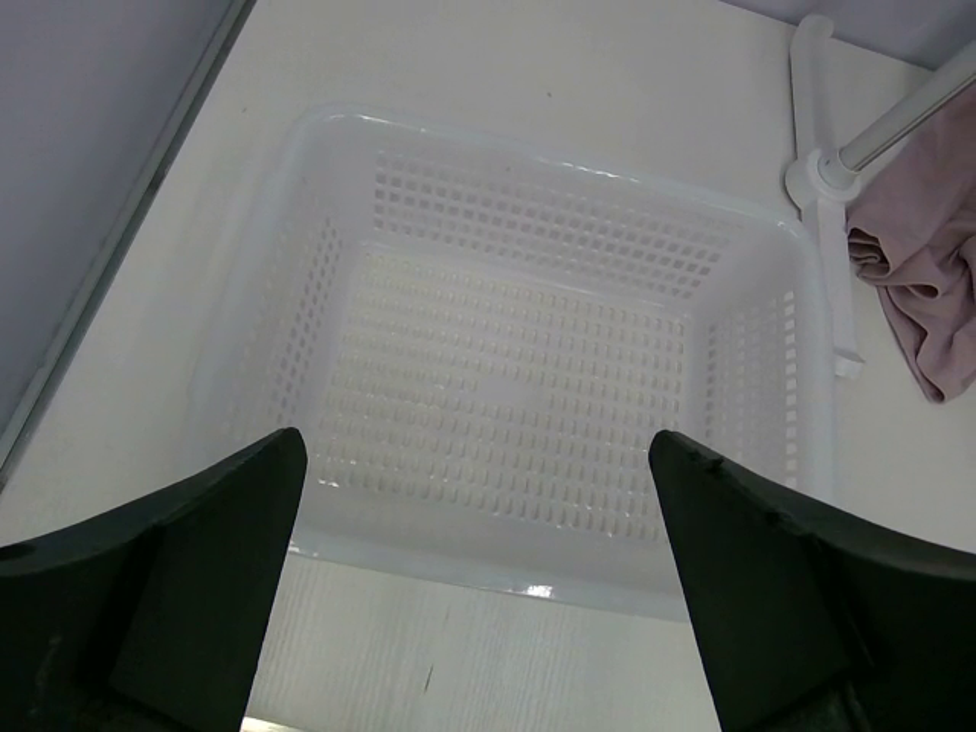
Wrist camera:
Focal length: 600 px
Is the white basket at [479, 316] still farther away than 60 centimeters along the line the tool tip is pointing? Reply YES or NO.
NO
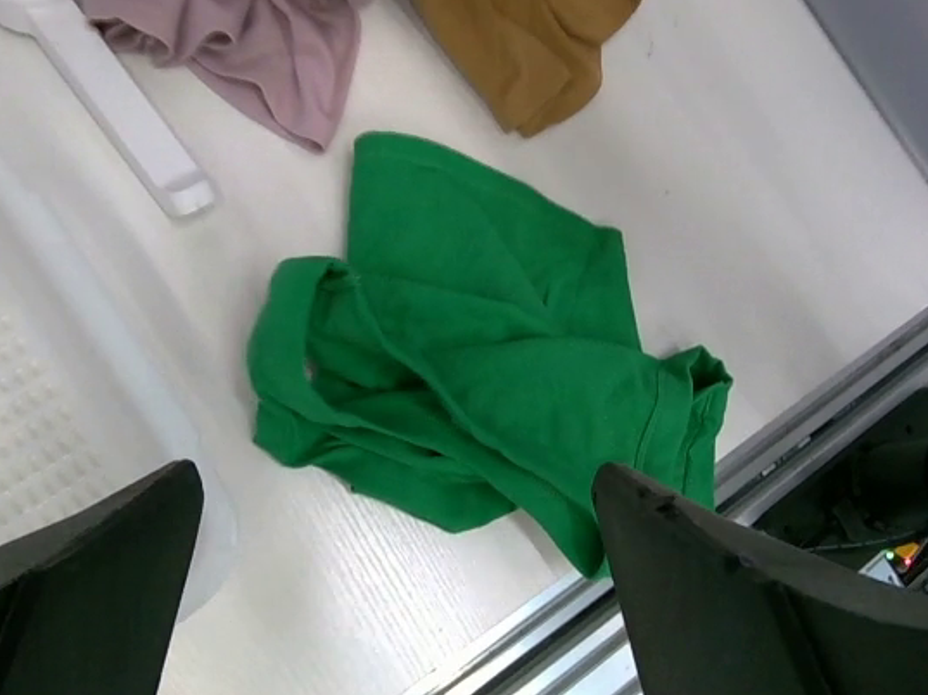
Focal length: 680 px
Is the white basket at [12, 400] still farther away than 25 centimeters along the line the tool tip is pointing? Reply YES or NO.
NO
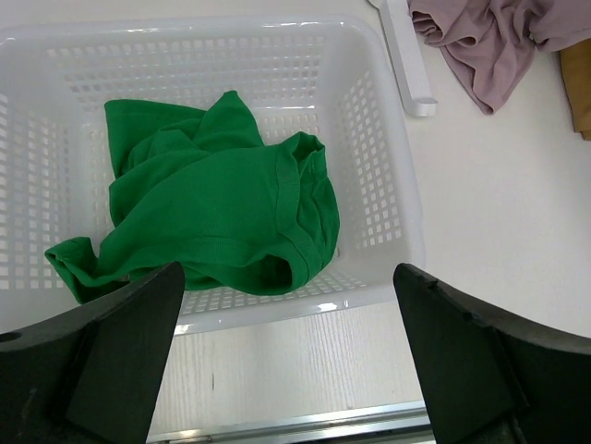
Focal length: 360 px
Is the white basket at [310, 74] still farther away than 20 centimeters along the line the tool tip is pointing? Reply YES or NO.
YES
